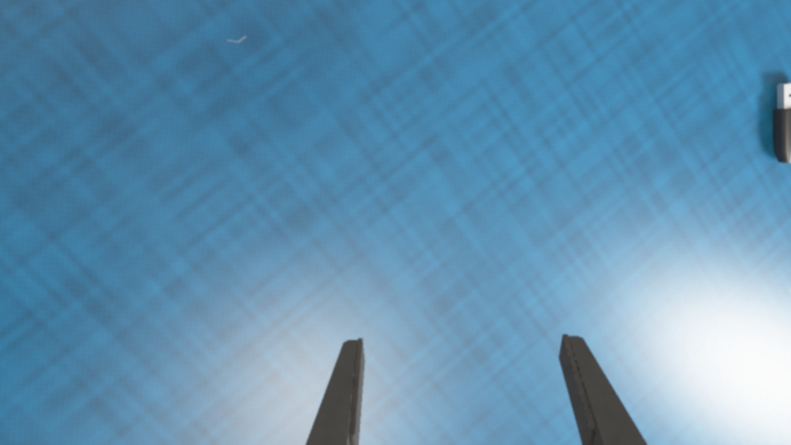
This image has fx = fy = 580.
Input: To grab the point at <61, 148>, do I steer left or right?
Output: left
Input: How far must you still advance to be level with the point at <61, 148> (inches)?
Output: approximately 3.2 inches
